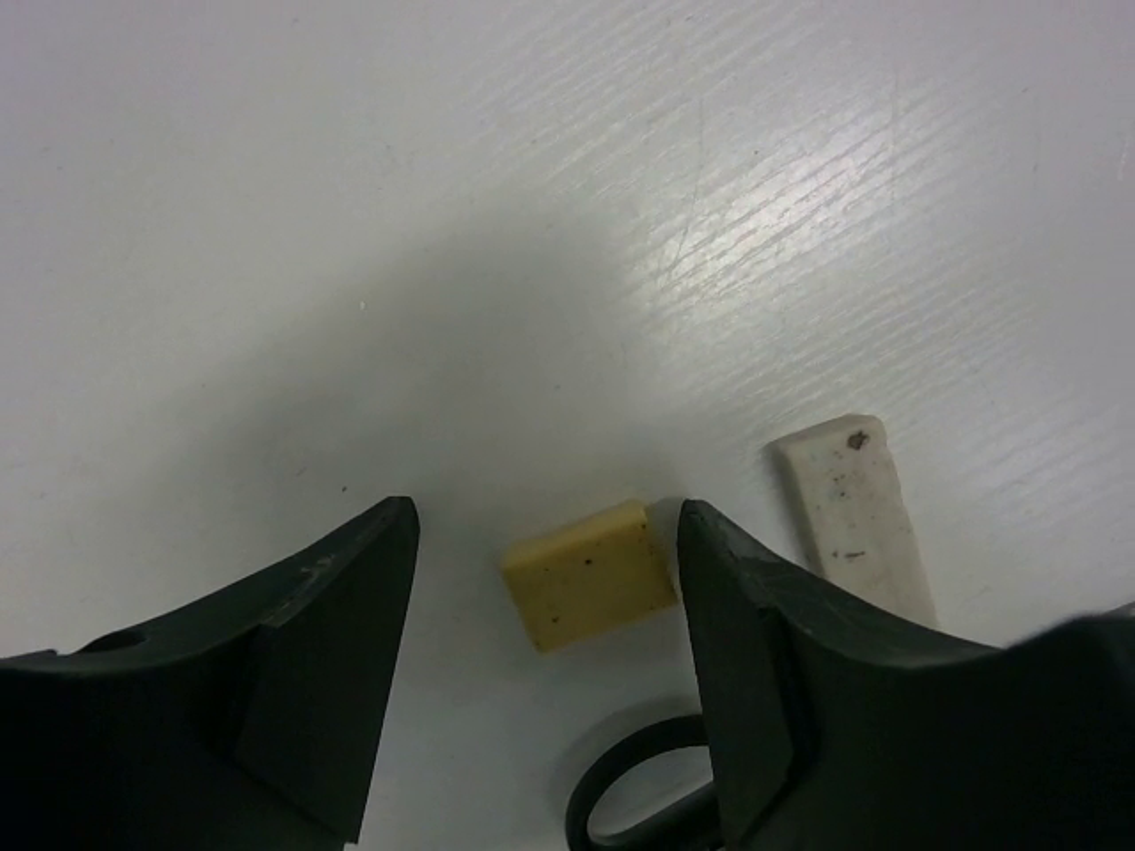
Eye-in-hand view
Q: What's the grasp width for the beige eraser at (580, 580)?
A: 1.3 inches
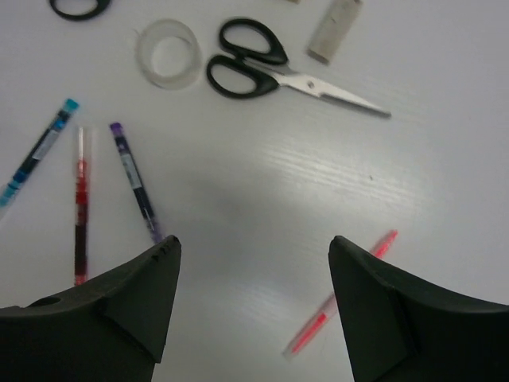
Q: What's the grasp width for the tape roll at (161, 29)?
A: 2.2 inches
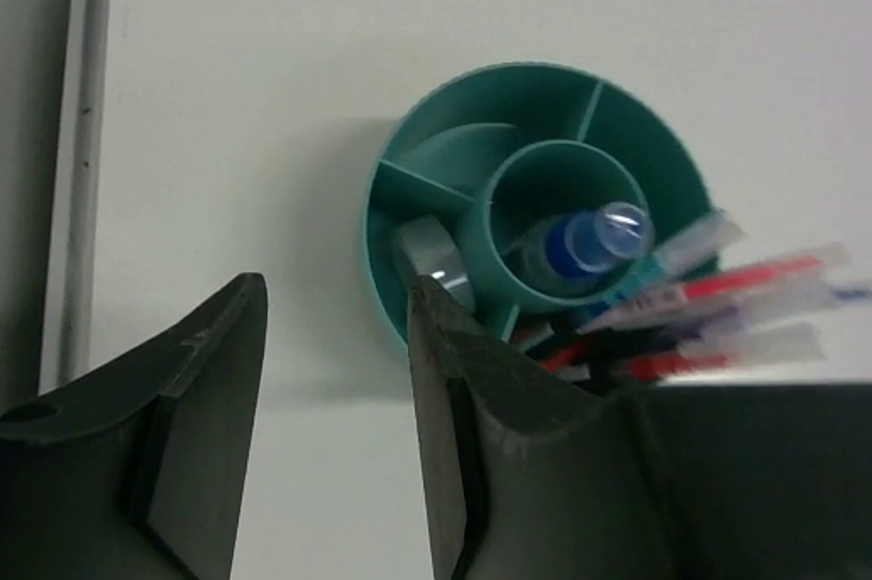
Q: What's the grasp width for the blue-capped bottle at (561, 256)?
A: 1.0 inches
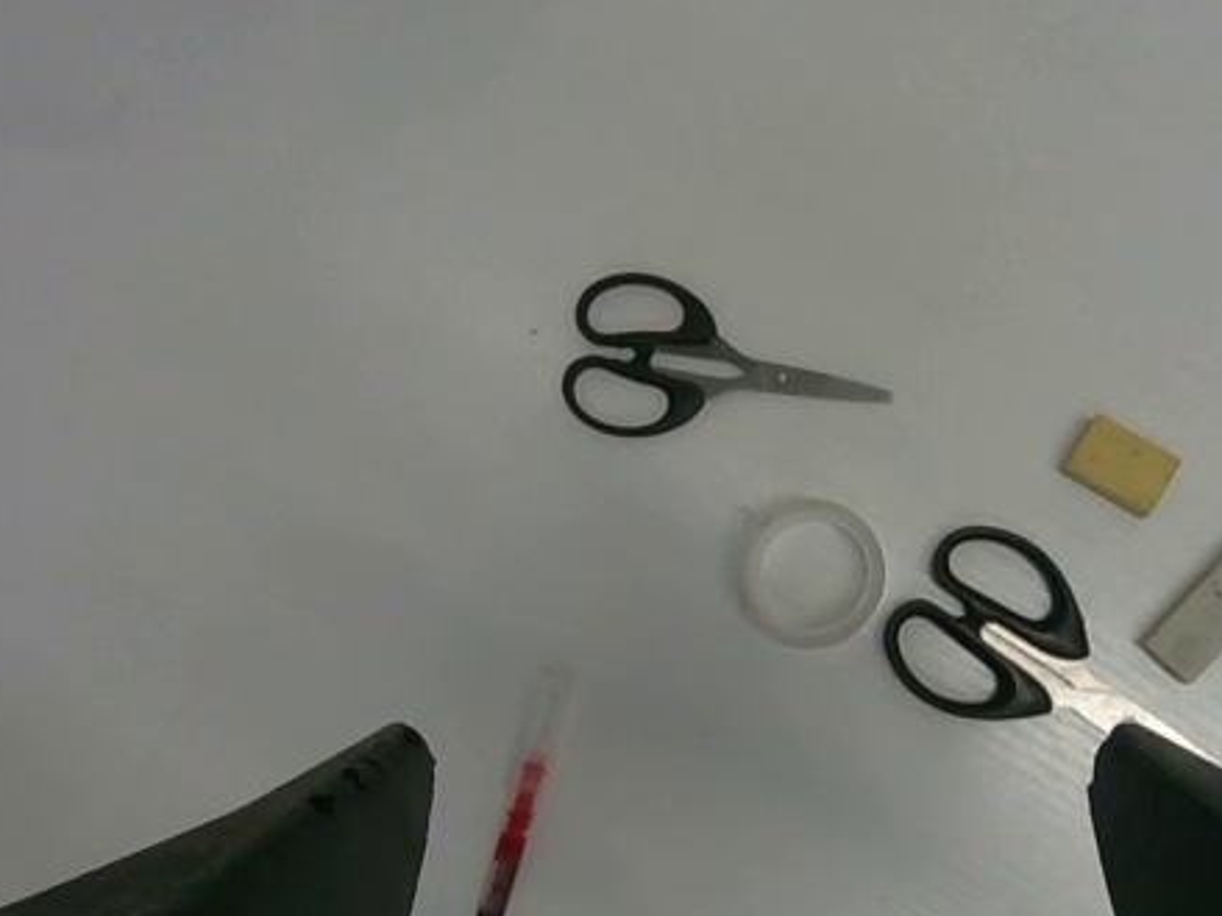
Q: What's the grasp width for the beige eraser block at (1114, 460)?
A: 0.9 inches
